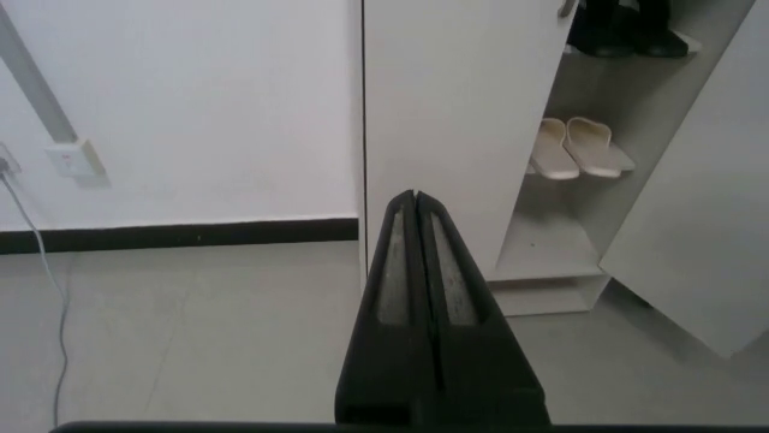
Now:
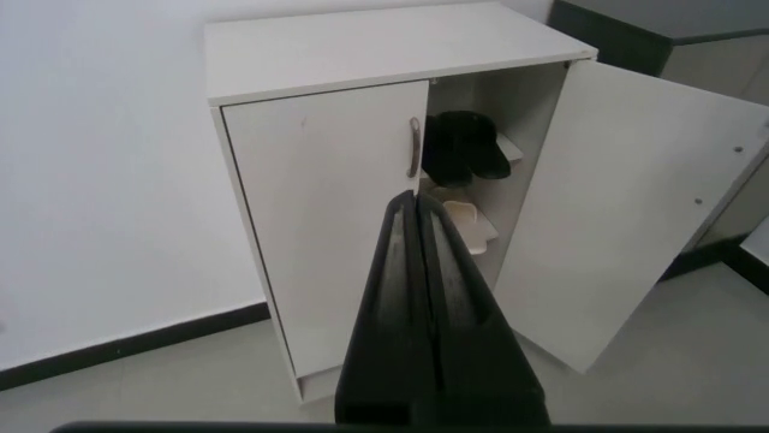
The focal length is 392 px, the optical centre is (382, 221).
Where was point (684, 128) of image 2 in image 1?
out of view
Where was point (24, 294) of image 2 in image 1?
[129, 149]
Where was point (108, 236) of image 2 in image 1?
[212, 99]
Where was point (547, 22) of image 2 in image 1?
out of view
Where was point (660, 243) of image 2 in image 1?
out of view
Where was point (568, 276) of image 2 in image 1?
[739, 212]
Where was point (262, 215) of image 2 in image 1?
[384, 24]
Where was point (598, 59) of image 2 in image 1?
out of view
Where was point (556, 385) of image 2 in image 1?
[674, 378]
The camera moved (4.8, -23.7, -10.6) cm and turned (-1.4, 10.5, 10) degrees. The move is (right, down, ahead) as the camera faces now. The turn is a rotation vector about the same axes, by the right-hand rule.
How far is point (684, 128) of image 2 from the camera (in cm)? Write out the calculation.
Match in image 1: out of view, so can't triangulate
Depth ≈ 55.3 cm
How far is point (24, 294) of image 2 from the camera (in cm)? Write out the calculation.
Match in image 1: (129, 149)
Lens distortion: small
With the camera's turn undone = (129, 149) rotated by (1.4, -10.5, -10) degrees = (-1, 186)
Disparity in y = 186 − 294 = -108 px
Pixels from centre = 186 − 221 = -35 px
Depth = (focal length × move down − pixels from centre × move ahead) ÷ disparity = (392 × (-23.7) − (-35) × (-10.6)) ÷ (-108) = (-9290.4 − 371) ÷ (-108) = -9661.4 ÷ (-108) = 89.5 cm
